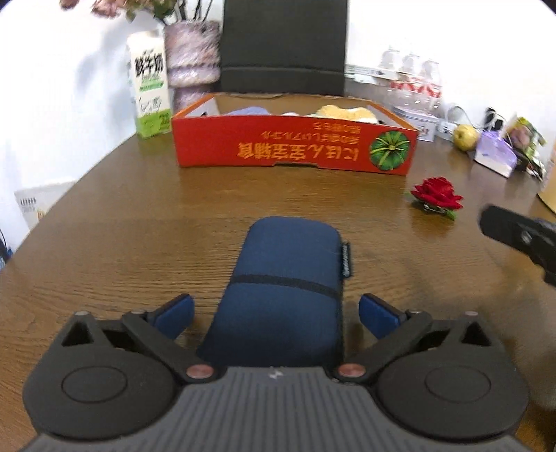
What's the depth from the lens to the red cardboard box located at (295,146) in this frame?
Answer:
approx. 31.4 centimeters
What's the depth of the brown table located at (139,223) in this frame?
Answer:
approx. 23.5 centimeters
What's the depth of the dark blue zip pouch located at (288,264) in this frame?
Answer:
approx. 15.7 centimeters
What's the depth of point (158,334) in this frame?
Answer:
approx. 7.5 centimeters
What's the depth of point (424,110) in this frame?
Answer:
approx. 55.0 centimeters
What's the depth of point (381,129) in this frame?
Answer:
approx. 29.3 centimeters
